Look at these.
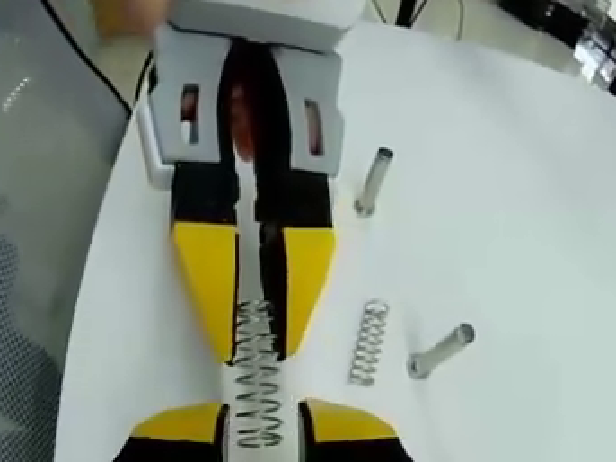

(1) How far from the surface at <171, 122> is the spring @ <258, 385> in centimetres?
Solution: Around 9.7 cm, point to point.
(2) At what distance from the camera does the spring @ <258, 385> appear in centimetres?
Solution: Approximately 12.1 cm.
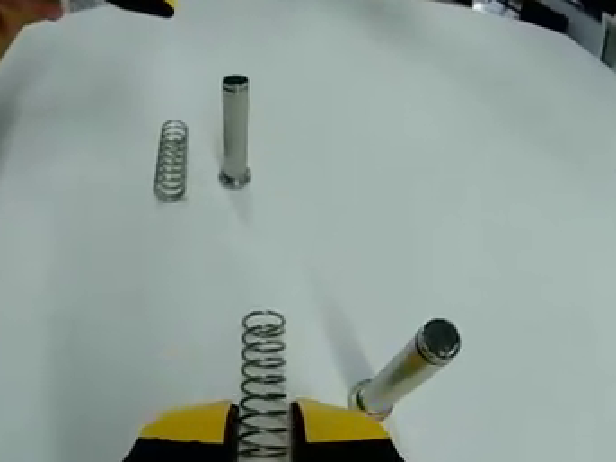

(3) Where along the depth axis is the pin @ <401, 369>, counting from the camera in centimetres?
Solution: I'd estimate 9.7 cm.
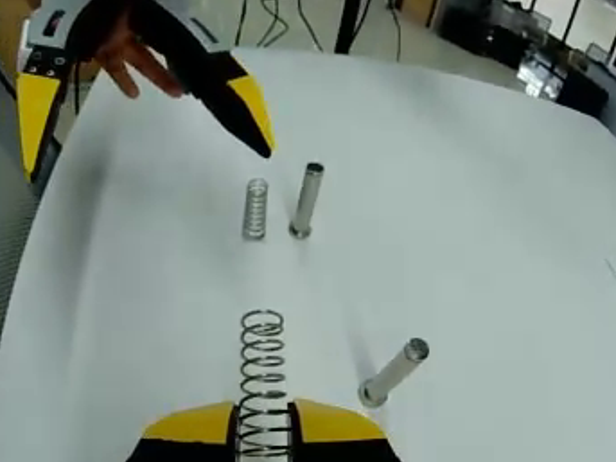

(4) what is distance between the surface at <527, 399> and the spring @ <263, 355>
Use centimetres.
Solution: Around 18.4 cm, point to point.
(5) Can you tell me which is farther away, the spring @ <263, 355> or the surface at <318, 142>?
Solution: I think the surface at <318, 142>.
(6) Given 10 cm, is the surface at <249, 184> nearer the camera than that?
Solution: No
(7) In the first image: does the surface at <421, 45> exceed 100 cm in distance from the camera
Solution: No
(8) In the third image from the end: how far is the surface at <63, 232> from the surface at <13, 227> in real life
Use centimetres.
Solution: They're about 4.4 cm apart.
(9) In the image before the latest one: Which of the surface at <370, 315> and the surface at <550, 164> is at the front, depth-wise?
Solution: The surface at <370, 315> is closer.
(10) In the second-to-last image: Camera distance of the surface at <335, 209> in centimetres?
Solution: 19.0 cm or so.
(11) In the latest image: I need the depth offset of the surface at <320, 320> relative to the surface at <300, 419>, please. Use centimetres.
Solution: It's 13.2 cm farther away.
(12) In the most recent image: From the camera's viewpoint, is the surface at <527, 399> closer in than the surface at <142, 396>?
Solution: No
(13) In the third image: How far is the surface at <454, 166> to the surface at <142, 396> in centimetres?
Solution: That's roughly 37.7 cm.
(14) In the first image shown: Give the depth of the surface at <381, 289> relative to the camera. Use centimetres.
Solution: Roughly 25.0 cm.
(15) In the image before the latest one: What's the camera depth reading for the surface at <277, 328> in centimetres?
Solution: 14.2 cm.
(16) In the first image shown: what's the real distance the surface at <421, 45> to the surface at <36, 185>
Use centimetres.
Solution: It comes to 54.9 cm.
